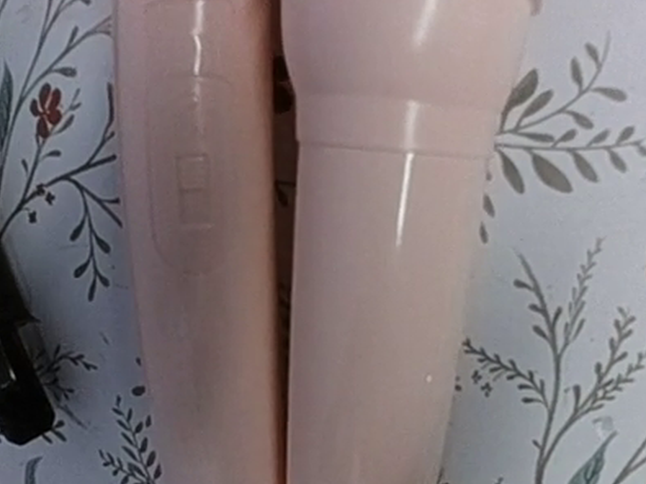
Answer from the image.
<question>What distance is the spot at x=388, y=280 from the camera at?</question>
<answer>Depth: 0.093 m.</answer>
<question>What distance is the laid-down microphone near x=390, y=309 from the camera at?</question>
<answer>Depth: 0.094 m.</answer>
<question>What distance is the spot at x=445, y=471 from the camera at?</question>
<answer>Depth: 0.129 m.</answer>
<question>What distance is the spot at x=347, y=98 from the camera at?</question>
<answer>Depth: 0.085 m.</answer>
<question>What distance is the spot at x=592, y=285 from the camera at?</question>
<answer>Depth: 0.113 m.</answer>
<question>What distance is the spot at x=69, y=49 from the camera at?</question>
<answer>Depth: 0.154 m.</answer>
